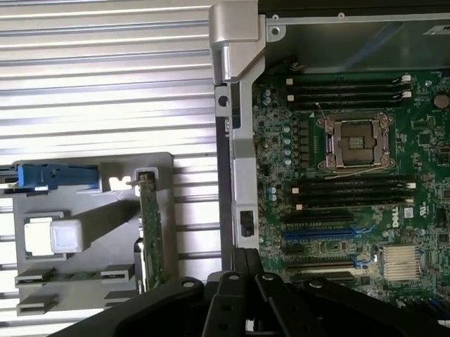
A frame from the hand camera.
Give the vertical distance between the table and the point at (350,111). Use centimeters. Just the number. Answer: 2.3
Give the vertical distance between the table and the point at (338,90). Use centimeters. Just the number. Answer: 2.4
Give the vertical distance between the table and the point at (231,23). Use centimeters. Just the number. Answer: 17.1
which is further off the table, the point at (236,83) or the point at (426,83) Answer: point at (236,83)
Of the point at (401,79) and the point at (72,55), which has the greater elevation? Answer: point at (401,79)
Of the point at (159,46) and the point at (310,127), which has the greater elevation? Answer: point at (310,127)
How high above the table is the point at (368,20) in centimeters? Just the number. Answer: 16.9
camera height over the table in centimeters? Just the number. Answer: 37.8
